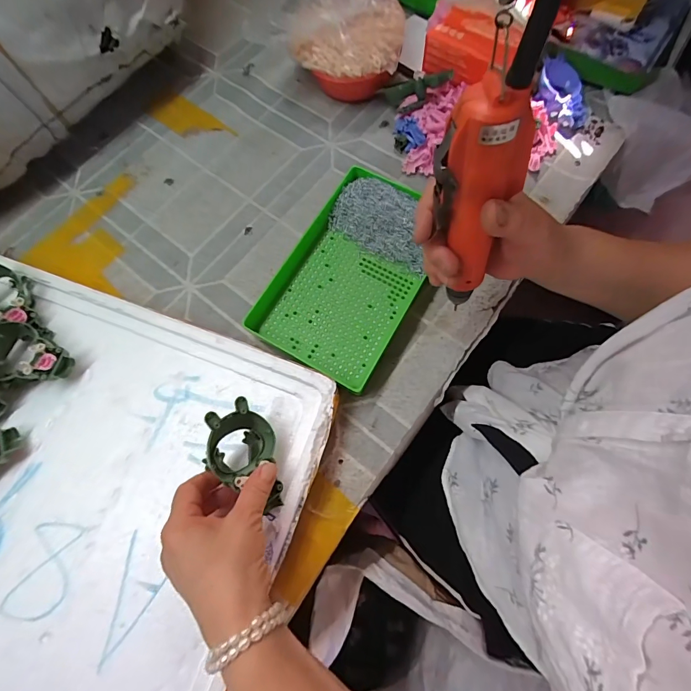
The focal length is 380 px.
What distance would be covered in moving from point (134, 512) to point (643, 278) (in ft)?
1.639

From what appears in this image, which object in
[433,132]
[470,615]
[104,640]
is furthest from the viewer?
[433,132]

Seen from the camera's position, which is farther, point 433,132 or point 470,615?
point 433,132

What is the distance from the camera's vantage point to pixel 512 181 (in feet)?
0.723

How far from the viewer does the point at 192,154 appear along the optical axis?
1.693 feet

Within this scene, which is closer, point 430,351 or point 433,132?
point 430,351

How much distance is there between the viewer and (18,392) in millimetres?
409

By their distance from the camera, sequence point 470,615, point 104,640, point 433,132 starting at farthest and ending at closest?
point 433,132
point 470,615
point 104,640

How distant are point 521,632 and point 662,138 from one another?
0.578 m

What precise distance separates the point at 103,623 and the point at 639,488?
433 millimetres

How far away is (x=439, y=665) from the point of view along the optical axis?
630 mm

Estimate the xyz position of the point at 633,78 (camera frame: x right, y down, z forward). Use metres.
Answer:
(0.370, -0.343, 0.467)

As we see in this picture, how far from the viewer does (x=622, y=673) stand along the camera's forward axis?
18.8cm

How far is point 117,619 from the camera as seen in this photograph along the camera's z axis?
0.350 meters

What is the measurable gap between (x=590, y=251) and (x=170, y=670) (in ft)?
1.585

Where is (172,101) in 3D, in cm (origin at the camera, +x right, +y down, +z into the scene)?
(-25.8, -36.4, 54.3)

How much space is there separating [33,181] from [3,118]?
0.107 meters

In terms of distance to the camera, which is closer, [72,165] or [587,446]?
[587,446]

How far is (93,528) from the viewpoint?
1.217ft

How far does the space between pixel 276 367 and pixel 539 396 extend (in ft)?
0.905

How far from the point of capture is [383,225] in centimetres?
43.6

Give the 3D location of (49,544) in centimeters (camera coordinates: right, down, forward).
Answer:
(-27.5, 18.3, 36.8)

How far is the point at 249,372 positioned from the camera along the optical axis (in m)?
0.401
